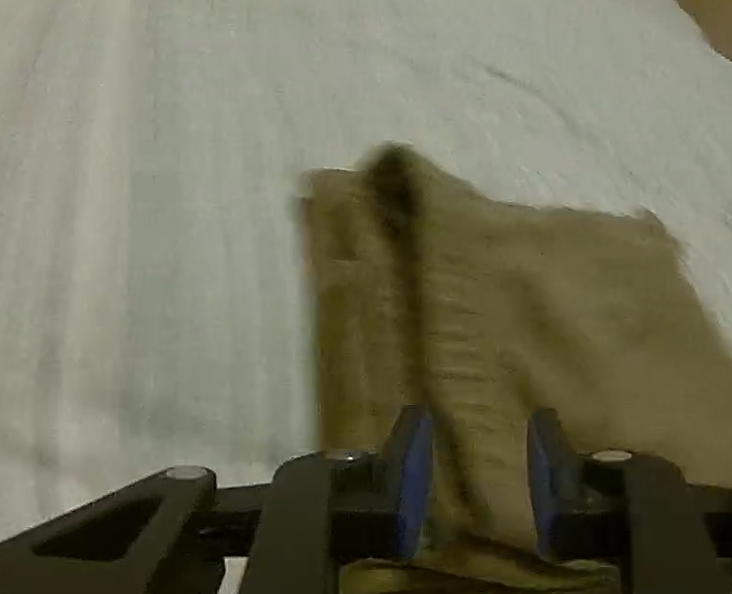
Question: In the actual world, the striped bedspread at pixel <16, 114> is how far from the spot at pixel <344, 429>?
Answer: approximately 169 millimetres

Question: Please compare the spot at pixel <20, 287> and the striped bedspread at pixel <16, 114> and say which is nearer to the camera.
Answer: the spot at pixel <20, 287>

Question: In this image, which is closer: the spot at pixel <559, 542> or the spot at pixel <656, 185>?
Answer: the spot at pixel <559, 542>

